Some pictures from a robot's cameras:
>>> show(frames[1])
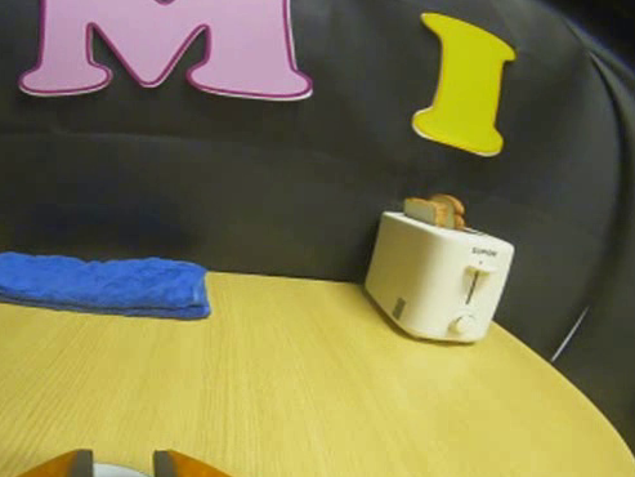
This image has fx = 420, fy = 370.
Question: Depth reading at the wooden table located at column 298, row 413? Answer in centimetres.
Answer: ~33.2 cm

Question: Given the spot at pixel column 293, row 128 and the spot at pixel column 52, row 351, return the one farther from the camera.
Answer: the spot at pixel column 293, row 128

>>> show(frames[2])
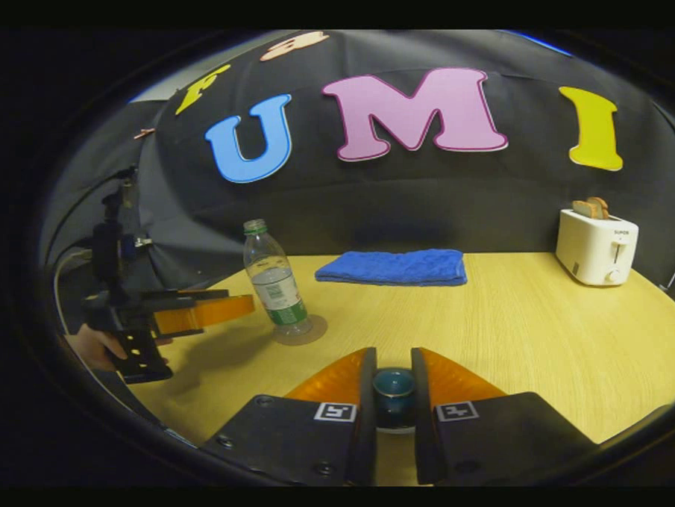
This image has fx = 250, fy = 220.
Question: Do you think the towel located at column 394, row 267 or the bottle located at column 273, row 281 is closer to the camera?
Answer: the bottle

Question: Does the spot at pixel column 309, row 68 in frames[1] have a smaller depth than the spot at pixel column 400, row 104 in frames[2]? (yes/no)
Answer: no

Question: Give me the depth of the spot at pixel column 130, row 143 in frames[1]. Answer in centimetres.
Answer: ~54.5 cm

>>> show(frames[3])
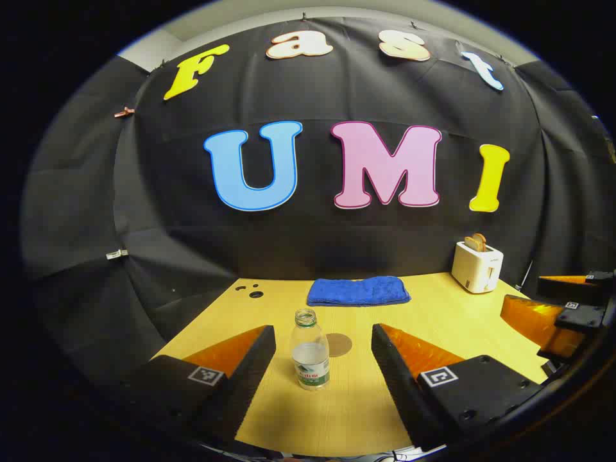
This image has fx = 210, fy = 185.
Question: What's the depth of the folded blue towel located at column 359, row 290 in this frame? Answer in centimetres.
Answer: ~63.7 cm

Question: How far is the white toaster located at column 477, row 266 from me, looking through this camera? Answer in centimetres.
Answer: ~50.5 cm

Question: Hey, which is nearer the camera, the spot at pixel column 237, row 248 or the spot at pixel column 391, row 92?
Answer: the spot at pixel column 391, row 92

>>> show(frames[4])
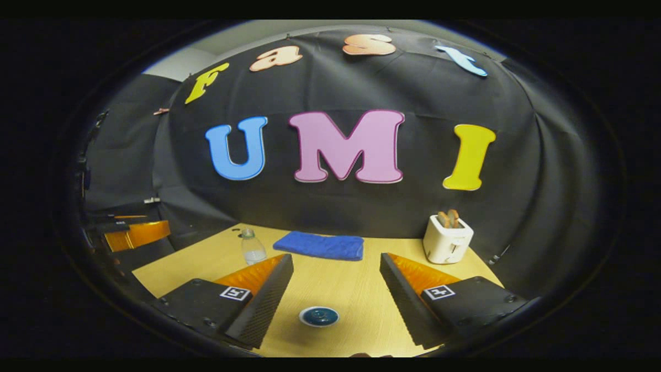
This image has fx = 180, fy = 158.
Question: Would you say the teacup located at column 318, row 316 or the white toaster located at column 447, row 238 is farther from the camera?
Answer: the white toaster

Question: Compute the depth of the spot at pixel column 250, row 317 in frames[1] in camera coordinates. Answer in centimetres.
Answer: ~52.2 cm

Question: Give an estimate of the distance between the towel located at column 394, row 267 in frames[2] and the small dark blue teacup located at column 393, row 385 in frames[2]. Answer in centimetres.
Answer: ~49.7 cm

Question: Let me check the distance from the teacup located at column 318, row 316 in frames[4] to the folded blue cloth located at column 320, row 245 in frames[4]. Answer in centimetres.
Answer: ~39.8 cm

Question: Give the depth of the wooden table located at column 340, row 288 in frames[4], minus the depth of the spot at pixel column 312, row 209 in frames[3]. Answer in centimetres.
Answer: -19.7 cm

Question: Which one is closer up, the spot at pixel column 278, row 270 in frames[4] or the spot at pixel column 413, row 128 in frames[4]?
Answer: the spot at pixel column 278, row 270 in frames[4]

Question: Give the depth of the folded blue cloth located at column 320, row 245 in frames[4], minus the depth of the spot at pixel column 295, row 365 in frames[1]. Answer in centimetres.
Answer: 28.2 cm

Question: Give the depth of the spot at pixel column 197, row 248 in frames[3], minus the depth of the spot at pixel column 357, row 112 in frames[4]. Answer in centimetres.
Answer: 17.5 cm

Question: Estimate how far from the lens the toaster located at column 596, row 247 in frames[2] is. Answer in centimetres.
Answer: ~24.7 cm

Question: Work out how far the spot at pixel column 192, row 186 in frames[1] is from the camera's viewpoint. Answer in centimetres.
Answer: ~59.8 cm

